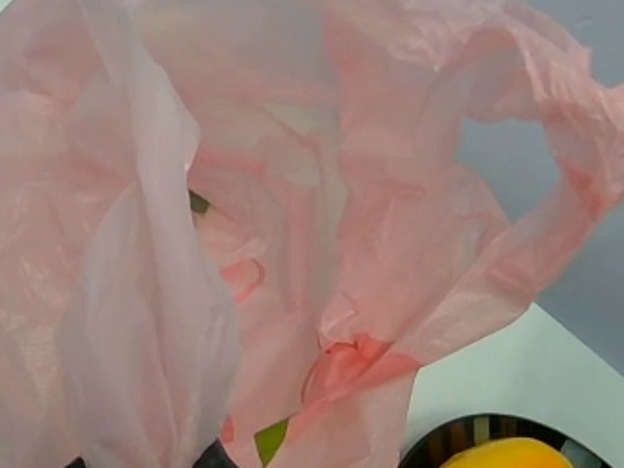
### camera to the surface at (463,438) distance pls
41.3 cm

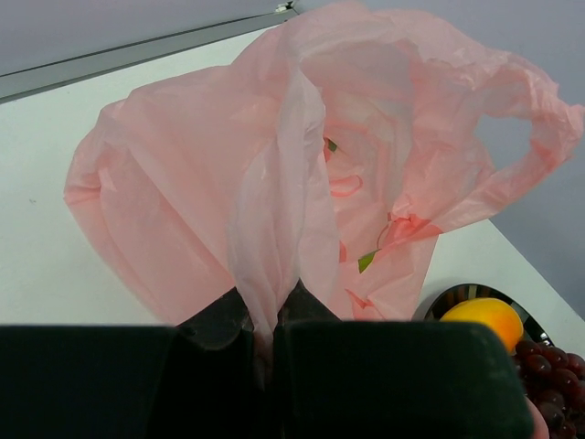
### camera to the surface at (507,273) distance pls
47.4 cm

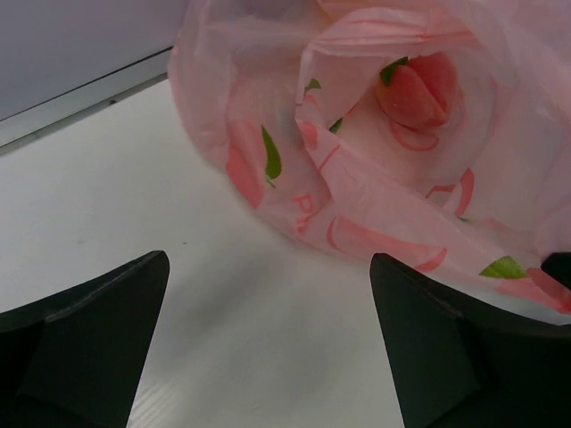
### camera to the surface at (539,277) distance pls
21.7 cm

